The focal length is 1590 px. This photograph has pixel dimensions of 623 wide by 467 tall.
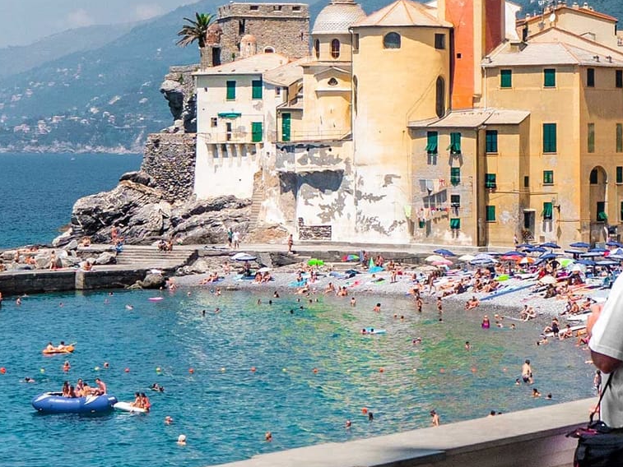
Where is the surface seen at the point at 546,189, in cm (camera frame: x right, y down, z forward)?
(1064, -199, 7158)

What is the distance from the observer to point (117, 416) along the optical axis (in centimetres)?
4332

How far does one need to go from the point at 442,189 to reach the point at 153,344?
20241mm

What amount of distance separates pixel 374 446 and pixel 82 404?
39116 mm

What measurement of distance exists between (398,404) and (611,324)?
38564mm

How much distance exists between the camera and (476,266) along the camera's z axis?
69490mm

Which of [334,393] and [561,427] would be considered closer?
[561,427]

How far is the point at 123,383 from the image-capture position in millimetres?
49363

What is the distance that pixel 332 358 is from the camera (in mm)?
52837

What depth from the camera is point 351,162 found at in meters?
77.9

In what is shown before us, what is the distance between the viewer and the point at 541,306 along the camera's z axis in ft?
195

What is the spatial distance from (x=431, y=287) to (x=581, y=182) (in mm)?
9424

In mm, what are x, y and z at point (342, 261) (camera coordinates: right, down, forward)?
(1508, 1355, 76420)

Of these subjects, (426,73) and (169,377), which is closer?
(169,377)

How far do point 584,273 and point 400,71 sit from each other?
15482 millimetres

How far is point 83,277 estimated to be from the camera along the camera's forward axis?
3022 inches

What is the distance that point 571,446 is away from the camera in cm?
555

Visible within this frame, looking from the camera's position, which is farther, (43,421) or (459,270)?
(459,270)

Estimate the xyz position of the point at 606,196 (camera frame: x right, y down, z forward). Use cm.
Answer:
(1351, -167, 7220)

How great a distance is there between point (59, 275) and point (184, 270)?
21.0 ft

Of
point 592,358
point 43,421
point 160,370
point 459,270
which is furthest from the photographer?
point 459,270

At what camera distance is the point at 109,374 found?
51288 mm

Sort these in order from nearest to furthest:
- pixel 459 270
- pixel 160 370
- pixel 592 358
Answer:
pixel 592 358 → pixel 160 370 → pixel 459 270
